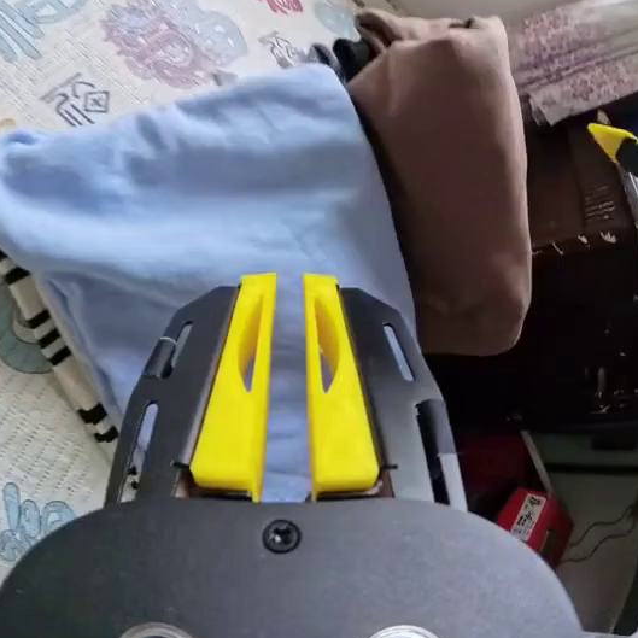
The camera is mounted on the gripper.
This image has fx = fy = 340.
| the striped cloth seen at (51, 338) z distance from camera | 23.0 cm |
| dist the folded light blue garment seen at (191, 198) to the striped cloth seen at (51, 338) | 17.1 cm |
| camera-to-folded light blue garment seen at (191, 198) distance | 22.1 cm |
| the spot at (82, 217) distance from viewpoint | 18.1 cm |
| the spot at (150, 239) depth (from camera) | 20.5 cm |
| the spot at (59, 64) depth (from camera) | 22.9 cm |
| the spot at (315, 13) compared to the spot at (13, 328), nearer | The spot at (13, 328) |
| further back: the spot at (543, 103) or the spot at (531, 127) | The spot at (531, 127) |
